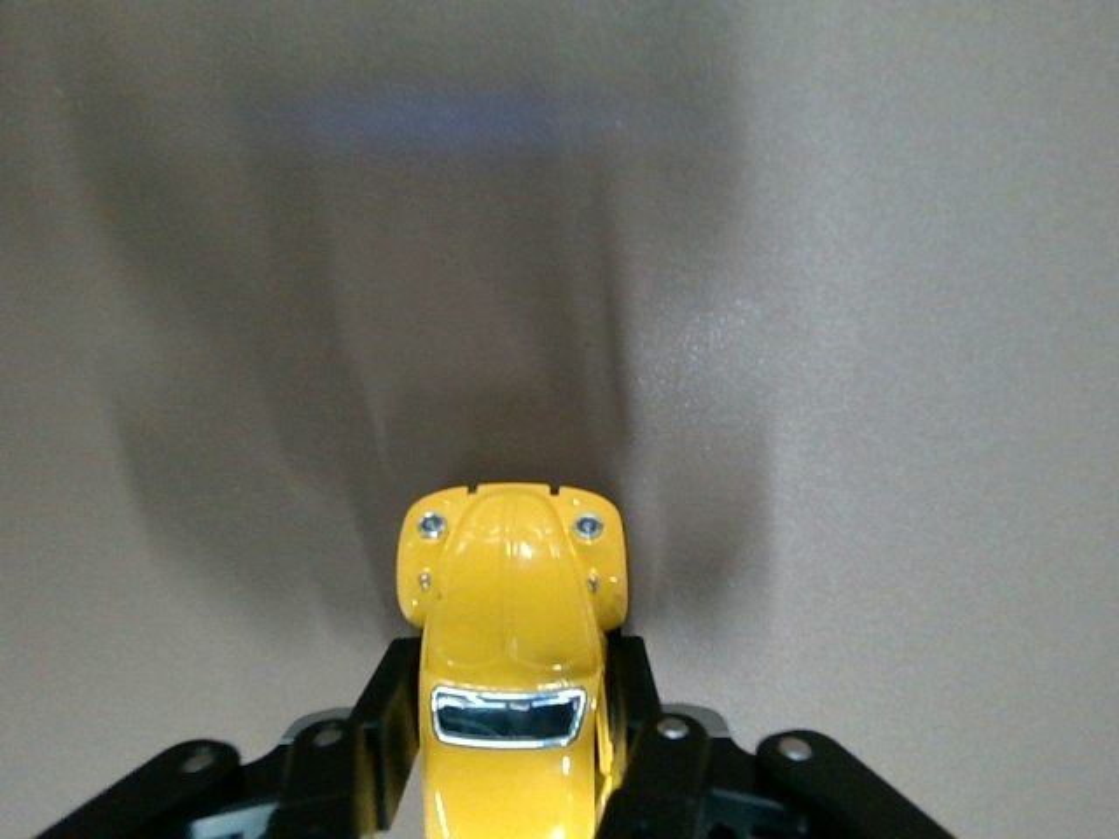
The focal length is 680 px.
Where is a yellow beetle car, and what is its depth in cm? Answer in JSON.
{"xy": [511, 568], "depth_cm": 12.7}
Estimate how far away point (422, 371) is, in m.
0.140
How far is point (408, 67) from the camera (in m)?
0.122
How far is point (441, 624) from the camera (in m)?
0.125
